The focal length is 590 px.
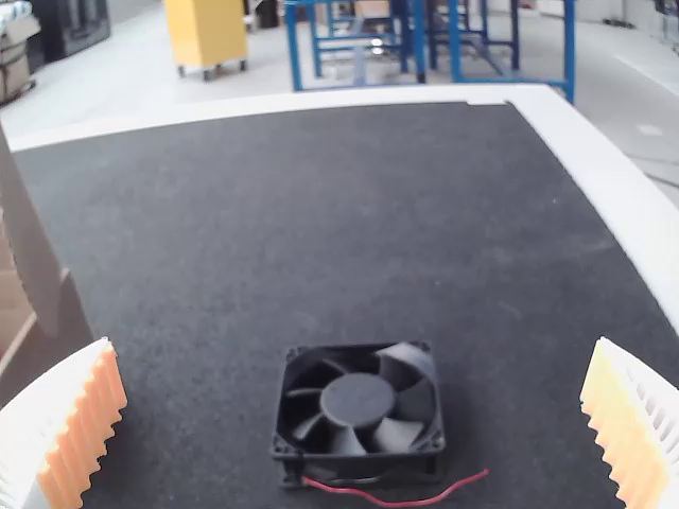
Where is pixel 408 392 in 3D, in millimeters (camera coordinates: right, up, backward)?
(35, -72, -330)

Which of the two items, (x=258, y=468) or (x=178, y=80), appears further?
(x=178, y=80)

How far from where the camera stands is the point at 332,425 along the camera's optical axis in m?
0.313

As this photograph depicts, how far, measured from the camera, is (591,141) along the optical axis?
2.489ft

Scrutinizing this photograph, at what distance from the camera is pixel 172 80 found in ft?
15.052

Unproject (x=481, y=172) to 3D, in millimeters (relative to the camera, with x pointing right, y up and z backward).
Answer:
(155, 110, -660)

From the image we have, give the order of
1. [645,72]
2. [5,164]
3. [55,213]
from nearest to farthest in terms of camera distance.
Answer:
[5,164], [55,213], [645,72]

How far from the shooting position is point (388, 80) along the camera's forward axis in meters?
3.793

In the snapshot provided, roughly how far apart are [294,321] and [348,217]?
17.1 centimetres

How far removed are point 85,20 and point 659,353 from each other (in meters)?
7.910

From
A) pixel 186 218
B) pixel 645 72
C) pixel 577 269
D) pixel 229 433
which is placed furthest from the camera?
pixel 645 72

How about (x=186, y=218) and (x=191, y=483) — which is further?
(x=186, y=218)

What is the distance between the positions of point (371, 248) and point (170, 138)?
1.651 feet

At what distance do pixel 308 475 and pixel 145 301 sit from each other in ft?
0.825

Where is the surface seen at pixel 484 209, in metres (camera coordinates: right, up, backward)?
(0.138, 0.058, -0.579)

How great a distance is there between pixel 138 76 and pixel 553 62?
3739 millimetres

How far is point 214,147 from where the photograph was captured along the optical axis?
0.815 m

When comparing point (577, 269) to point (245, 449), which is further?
point (577, 269)

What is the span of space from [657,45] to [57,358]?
278.94 inches

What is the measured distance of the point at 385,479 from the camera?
0.991ft

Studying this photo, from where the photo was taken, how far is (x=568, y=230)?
20.91 inches

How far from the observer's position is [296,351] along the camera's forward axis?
1.190 ft

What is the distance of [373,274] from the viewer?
0.493m
